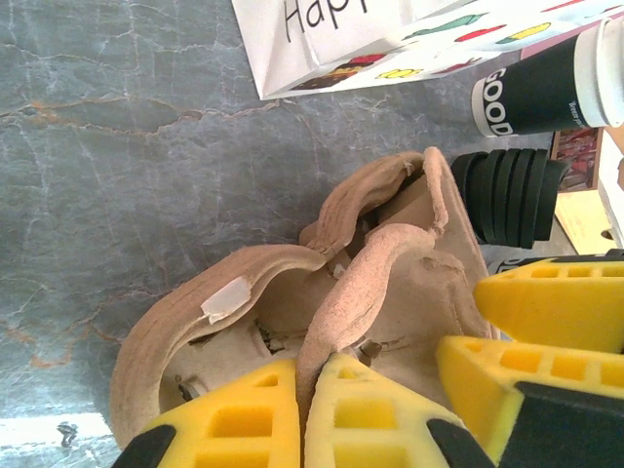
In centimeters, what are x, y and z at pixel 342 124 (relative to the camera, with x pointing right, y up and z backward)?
(2.5, 7.7, -26.7)

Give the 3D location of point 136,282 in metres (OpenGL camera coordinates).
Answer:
(-0.079, -0.022, -0.177)

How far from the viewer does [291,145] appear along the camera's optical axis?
0.237 meters

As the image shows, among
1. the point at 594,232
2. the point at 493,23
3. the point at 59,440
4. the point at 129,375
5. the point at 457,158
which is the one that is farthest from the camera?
the point at 594,232

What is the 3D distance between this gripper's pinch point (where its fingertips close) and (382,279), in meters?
0.033

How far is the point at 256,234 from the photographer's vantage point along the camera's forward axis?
0.220 metres

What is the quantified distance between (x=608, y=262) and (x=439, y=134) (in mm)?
218

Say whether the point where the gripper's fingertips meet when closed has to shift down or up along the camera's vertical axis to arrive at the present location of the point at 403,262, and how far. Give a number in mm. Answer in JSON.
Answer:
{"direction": "up", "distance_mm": 25}

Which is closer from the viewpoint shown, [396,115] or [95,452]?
[95,452]

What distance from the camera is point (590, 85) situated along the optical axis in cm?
30.4

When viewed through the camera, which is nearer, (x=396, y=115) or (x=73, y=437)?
(x=73, y=437)

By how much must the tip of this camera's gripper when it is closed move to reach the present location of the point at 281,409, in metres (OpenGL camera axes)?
(-0.006, 0.004, 0.027)

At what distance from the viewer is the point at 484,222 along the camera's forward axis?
13.25 inches

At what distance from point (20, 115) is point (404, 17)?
6.08 inches

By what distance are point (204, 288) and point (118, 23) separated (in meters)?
0.131

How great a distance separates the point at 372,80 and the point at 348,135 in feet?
0.148

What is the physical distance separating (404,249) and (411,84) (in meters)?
0.246

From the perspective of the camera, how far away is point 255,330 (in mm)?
185

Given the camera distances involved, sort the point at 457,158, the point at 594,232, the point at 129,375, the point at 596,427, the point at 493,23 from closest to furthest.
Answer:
the point at 596,427, the point at 129,375, the point at 493,23, the point at 457,158, the point at 594,232

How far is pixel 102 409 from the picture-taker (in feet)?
0.546

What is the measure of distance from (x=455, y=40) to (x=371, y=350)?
181 millimetres

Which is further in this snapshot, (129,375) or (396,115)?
(396,115)

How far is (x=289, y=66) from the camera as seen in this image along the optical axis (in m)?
0.195

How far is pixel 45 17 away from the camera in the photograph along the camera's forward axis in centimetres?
15.7

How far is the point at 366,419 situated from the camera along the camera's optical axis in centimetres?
7.1

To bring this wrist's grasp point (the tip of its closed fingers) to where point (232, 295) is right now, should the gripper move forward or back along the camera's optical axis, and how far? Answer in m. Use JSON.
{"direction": "forward", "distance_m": 0.045}

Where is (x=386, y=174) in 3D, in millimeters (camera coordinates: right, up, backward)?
(41, 32, -199)
